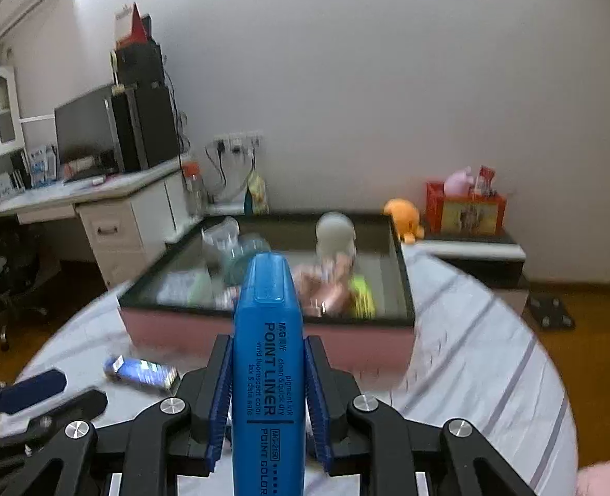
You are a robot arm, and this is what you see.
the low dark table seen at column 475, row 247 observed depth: 109.0 centimetres
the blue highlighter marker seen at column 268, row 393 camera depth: 9.5 centimetres
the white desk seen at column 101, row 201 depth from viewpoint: 101.6 centimetres
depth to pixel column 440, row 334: 28.4 centimetres
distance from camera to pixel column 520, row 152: 118.7 centimetres
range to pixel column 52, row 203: 105.2 centimetres
